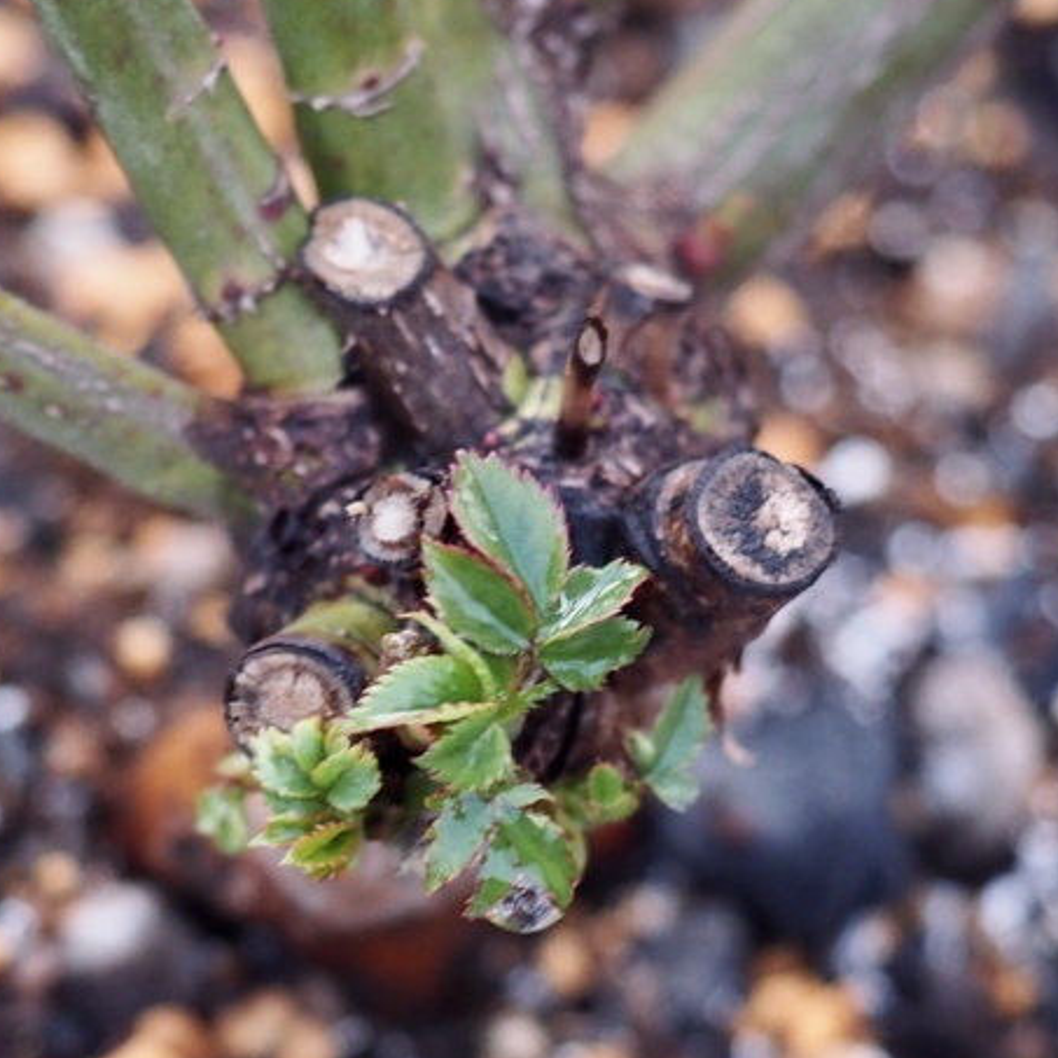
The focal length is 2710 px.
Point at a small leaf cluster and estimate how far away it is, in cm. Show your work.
Position in the image: (482, 715)
Edges: (332, 867), (615, 561)
Size in the image = √((615 - 332)² + (867 - 561)²) = 417 px
Real size ≈ 3.1 cm
Distance = focal length · real size / size in the image = 2710 · 3.1 / 417 = 20.1 cm
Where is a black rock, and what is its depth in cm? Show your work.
Position in the image: (797, 820)
Edges: (753, 916), (846, 697)
Size in the image = √((846 - 753)² + (916 - 697)²) = 238 px
Real size ≈ 2.4 cm
Distance = focal length · real size / size in the image = 2710 · 2.4 / 238 = 27.3 cm
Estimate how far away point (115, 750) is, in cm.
27.8
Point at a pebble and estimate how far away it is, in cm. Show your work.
Position in the image: (975, 757)
Edges: (970, 650), (977, 872)
Size in the image = √((977 - 970)² + (872 - 650)²) = 222 px
Real size ≈ 2.3 cm
Distance = focal length · real size / size in the image = 2710 · 2.3 / 222 = 28.1 cm
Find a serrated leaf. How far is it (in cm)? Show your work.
Position in the image: (512, 526)
Edges: (463, 456), (557, 589)
Size in the image = √((557 - 463)² + (589 - 456)²) = 163 px
Real size ≈ 1.2 cm
Distance = focal length · real size / size in the image = 2710 · 1.2 / 163 = 20.0 cm
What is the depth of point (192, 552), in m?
0.290
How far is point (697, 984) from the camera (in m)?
0.276
